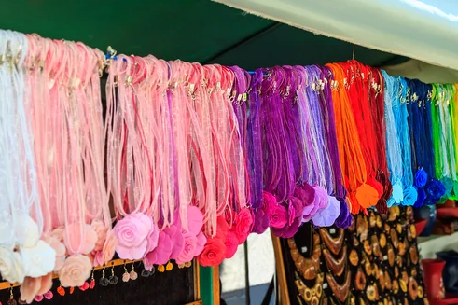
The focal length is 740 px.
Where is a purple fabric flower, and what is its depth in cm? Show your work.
Position in the image: (292, 218)
Endpoints: (284, 237), (299, 199)
Apparent size = √((299 - 284)² + (237 - 199)²) = 41 px
Actual size ≈ 6.4 cm
Distance from the camera = focal length · actual size / apparent size = 740 · 6.4 / 41 = 115.5 cm
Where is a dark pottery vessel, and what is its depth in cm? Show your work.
Position in the image: (451, 270)
Endpoints: (449, 250), (452, 291)
Apparent size = √((452 - 449)² + (291 - 250)²) = 41 px
Actual size ≈ 14.4 cm
Distance from the camera = focal length · actual size / apparent size = 740 · 14.4 / 41 = 259.9 cm
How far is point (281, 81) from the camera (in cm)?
117.1
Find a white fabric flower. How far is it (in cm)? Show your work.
Position in the image: (37, 259)
Endpoints: (23, 271), (51, 247)
Apparent size = √((51 - 23)² + (271 - 247)²) = 37 px
Actual size ≈ 4.4 cm
Distance from the camera = focal length · actual size / apparent size = 740 · 4.4 / 37 = 88.0 cm
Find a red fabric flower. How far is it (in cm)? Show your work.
Position in the image: (242, 225)
Endpoints: (240, 243), (245, 208)
Apparent size = √((245 - 240)² + (243 - 208)²) = 35 px
Actual size ≈ 5.3 cm
Distance from the camera = focal length · actual size / apparent size = 740 · 5.3 / 35 = 112.1 cm
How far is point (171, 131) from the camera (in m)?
1.05
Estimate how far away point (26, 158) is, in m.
0.91
